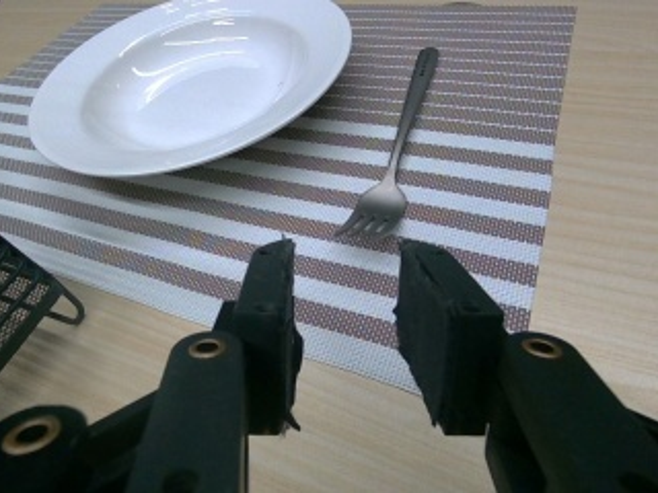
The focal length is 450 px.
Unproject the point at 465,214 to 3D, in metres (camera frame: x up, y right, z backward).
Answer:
(0.015, 0.066, -0.219)

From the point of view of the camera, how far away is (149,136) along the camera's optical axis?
0.285 meters

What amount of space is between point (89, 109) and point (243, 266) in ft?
0.553

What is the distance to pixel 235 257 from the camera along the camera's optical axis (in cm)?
22.1

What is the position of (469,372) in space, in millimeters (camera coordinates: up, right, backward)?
(-21, 24, -76)

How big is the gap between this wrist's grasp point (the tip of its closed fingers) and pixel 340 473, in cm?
8.5

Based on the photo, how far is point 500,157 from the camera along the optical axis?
0.239 meters

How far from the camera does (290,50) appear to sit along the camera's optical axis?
300mm

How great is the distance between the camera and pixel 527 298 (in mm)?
187

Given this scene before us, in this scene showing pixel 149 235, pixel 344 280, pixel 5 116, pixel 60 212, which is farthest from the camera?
pixel 5 116

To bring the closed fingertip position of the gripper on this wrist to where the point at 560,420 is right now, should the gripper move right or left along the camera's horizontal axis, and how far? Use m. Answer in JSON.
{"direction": "right", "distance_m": 0.025}

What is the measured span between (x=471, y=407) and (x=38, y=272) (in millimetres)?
178

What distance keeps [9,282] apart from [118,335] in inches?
2.09

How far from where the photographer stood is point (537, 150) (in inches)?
9.38

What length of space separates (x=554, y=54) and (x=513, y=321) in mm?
198

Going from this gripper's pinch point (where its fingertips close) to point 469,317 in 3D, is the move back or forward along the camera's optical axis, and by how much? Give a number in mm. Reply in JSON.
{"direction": "back", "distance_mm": 40}

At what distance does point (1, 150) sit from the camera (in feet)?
1.031

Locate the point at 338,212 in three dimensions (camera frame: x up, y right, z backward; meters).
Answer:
(0.017, 0.004, -0.231)

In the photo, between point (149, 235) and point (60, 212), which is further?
point (60, 212)

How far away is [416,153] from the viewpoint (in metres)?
0.250

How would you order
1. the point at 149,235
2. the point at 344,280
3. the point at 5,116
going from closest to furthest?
the point at 344,280 → the point at 149,235 → the point at 5,116

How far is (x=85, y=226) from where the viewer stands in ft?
0.823

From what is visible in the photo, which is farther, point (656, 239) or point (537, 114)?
point (537, 114)

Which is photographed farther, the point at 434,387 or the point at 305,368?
the point at 305,368

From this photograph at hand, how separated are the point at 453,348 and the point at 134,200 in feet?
0.763

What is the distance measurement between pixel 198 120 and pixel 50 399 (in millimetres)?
184

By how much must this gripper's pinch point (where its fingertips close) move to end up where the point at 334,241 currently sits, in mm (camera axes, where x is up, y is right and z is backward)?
(9, -1, -106)
